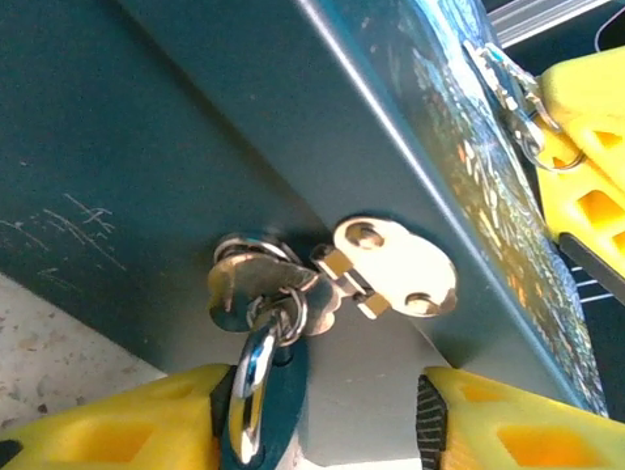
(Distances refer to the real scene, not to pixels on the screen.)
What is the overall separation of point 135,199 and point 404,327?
49 mm

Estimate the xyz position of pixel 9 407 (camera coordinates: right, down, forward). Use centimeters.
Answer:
(-4.9, 2.8, 8.3)

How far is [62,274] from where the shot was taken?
8.7 centimetres

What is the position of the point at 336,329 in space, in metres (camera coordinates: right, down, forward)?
(0.004, 0.017, 0.092)

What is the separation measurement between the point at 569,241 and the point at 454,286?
7.6 cm

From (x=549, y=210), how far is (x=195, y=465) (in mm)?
102

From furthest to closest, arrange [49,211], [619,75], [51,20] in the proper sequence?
[619,75] → [49,211] → [51,20]

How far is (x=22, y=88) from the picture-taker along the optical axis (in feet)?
0.193

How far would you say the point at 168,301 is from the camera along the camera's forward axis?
0.089 metres

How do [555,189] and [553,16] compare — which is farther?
[553,16]

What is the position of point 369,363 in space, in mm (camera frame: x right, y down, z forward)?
(11, 24, 99)

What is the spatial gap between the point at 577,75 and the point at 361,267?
0.078m

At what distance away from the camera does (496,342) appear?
8.3cm

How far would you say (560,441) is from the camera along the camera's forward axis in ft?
0.229

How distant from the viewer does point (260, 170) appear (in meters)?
0.065

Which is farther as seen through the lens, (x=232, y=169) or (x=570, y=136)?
(x=570, y=136)

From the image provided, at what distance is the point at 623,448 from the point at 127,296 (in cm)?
7.7

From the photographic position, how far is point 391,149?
0.178ft

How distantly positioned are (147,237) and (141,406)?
24mm

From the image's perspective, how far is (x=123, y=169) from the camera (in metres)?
0.067

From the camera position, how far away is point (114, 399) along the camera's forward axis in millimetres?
77

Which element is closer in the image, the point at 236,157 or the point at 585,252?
the point at 236,157

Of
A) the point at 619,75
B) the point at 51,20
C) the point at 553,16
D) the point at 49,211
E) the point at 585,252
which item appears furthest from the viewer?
the point at 553,16
